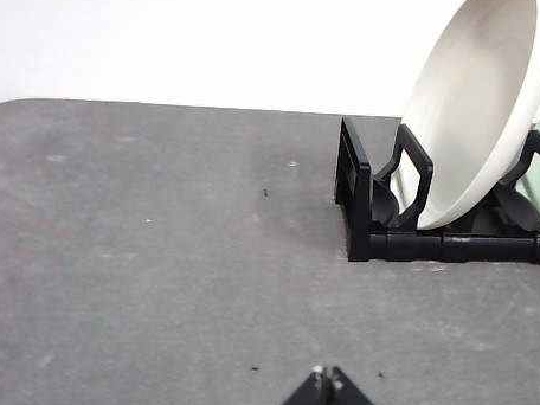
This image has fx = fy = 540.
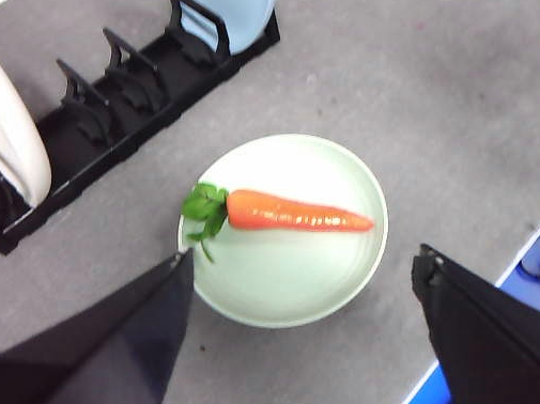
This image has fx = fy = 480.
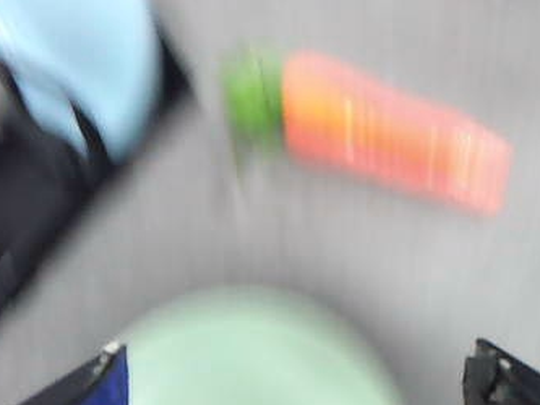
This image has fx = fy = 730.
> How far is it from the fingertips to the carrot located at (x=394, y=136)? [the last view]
327mm
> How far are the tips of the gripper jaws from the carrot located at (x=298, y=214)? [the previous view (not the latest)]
341mm
